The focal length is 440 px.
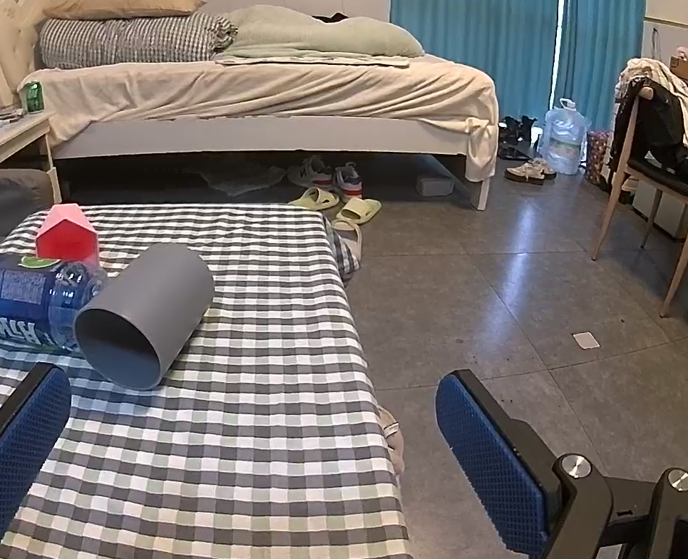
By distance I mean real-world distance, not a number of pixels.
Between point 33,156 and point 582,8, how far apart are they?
12.814 ft

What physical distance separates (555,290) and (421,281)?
1.626 feet

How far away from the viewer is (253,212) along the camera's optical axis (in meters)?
0.53

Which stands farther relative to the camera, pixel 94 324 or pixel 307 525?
pixel 94 324

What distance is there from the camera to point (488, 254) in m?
1.58

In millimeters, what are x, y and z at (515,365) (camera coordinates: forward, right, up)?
(1083, 456, -227)

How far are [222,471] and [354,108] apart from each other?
5.089ft

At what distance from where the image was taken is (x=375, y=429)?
27.2cm

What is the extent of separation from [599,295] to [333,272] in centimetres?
135.1

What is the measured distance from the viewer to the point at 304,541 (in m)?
0.20

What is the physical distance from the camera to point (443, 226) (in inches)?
68.75

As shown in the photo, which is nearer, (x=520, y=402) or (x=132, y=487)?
(x=132, y=487)

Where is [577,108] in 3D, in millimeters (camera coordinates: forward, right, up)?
(3095, 2020, 1334)

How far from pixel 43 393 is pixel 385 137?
1689 mm

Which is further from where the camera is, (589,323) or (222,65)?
(222,65)

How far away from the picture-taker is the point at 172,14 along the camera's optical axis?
151.1cm

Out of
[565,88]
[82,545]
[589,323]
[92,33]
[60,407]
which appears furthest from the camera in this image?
[565,88]

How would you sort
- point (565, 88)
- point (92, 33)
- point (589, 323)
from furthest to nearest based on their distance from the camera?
point (565, 88) > point (92, 33) > point (589, 323)

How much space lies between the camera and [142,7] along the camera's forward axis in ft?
4.78

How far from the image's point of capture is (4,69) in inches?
47.51

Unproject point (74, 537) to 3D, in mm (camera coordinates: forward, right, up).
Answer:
(172, -133, -143)

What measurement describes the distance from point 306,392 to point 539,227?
1.81 meters

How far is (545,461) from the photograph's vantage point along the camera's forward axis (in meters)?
0.08
